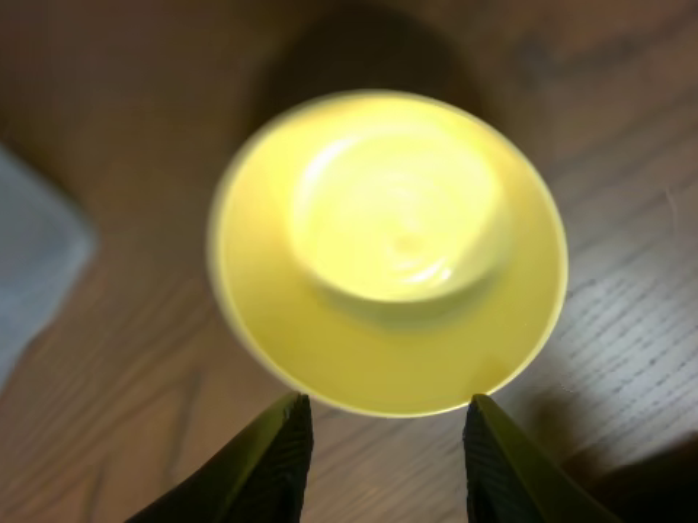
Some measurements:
**At what distance from the camera does the yellow bowl @ (387,247) appear? A rough figure will do. Reply in plain English.**
Looks like 8 inches.

**depth from camera for the spot at pixel (537,99)
A rough figure will do. Reply in plain English.**
Its depth is about 7 inches.

**The spot at pixel (617,292) is how far from the yellow bowl @ (387,247)? A rough figure will do. Reply in plain English.**
I get 4 inches.

**From where this photo was taken, how far away is the spot at pixel (416,465)? A rough figure will do. Reply in plain English.**
Around 10 inches.

